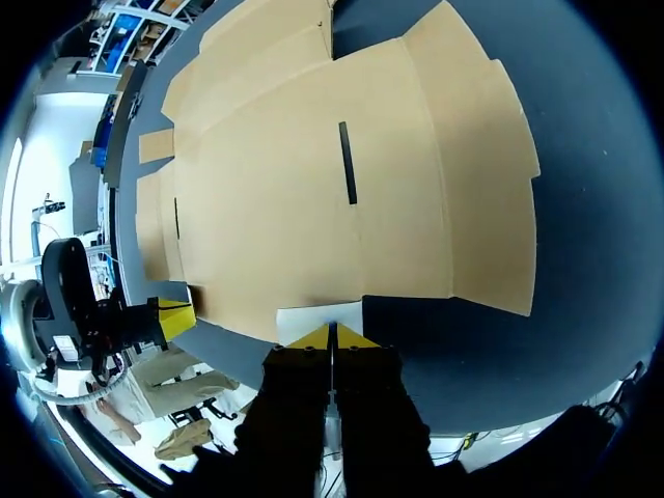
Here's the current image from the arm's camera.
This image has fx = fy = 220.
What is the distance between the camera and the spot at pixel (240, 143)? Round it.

around 5 inches

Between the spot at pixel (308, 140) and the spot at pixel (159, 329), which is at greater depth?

the spot at pixel (159, 329)

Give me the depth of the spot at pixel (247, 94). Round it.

around 5 inches

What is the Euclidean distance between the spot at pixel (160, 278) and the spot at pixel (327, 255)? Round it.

around 11 inches

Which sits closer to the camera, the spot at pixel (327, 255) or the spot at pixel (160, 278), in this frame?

the spot at pixel (327, 255)

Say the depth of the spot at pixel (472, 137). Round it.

around 3 inches

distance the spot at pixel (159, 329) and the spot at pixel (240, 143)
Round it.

around 7 inches

